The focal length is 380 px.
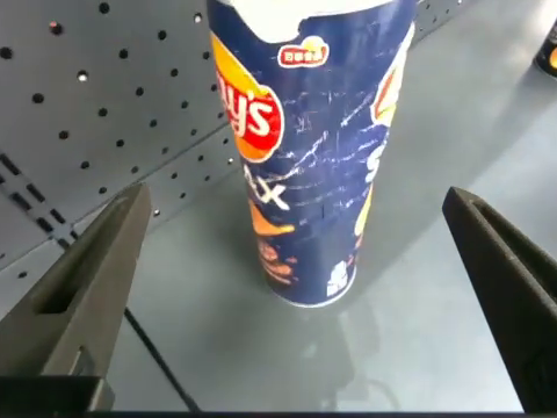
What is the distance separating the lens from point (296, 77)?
113mm

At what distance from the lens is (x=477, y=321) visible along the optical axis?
0.243m

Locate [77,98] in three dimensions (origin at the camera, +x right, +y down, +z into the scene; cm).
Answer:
(-11.3, -6.2, 21.3)

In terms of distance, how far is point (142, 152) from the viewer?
26.1 centimetres

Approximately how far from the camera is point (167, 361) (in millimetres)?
241

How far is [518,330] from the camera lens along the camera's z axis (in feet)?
0.297

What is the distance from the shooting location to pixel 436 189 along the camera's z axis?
0.311 metres

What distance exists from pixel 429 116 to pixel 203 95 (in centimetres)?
22.0

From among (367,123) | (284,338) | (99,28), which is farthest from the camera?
(284,338)

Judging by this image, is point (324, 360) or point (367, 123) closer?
point (367, 123)

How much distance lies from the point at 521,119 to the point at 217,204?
287 millimetres

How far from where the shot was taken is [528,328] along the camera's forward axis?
87 mm

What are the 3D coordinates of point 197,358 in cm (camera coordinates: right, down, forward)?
(-5.1, 9.5, 24.1)

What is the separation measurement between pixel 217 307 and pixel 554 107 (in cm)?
35.6

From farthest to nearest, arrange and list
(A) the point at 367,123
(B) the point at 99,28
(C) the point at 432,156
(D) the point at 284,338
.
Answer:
(C) the point at 432,156 → (D) the point at 284,338 → (B) the point at 99,28 → (A) the point at 367,123

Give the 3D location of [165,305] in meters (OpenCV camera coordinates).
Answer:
(-0.079, 0.068, 0.264)

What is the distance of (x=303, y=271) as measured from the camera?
0.210 metres

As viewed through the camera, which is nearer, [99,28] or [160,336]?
[99,28]

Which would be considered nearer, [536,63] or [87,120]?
[87,120]

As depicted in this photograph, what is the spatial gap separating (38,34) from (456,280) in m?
0.282

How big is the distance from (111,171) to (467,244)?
0.221m

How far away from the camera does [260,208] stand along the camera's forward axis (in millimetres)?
179

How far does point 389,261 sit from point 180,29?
8.05 inches
